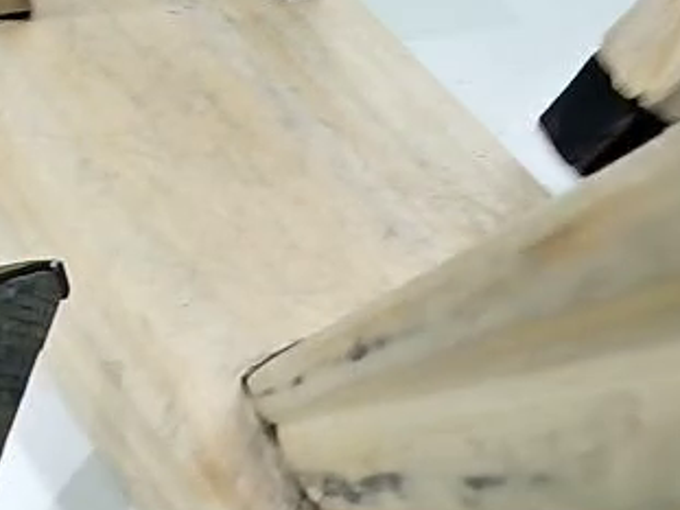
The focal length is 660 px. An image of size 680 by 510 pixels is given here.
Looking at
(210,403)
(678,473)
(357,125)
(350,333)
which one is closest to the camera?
(678,473)

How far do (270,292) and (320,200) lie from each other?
0.102 ft

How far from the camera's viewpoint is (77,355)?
0.126m

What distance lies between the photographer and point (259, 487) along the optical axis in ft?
0.362

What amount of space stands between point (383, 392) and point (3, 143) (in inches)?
3.88

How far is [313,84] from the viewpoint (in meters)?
0.183

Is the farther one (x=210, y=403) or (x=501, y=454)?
(x=210, y=403)

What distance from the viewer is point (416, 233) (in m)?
0.161

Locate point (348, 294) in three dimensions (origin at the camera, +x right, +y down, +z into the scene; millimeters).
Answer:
(2, 8, 141)

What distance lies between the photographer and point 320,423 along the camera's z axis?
0.284 ft

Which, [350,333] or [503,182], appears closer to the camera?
[350,333]

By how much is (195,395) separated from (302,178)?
0.201 feet

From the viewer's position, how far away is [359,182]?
0.165 meters

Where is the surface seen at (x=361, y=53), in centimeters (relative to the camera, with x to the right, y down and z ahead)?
(0.7, -6.1, 20.1)

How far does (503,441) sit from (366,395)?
0.020 metres

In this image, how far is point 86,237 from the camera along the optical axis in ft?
0.422

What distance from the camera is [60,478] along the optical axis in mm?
127

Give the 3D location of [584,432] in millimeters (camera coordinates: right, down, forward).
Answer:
(22, 16, 56)

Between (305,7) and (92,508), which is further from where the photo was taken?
(305,7)

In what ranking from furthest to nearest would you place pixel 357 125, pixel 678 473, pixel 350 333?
pixel 357 125, pixel 350 333, pixel 678 473

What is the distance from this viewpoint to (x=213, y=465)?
11.1 cm

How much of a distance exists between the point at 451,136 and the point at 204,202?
0.268 ft

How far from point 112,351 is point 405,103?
0.368 feet
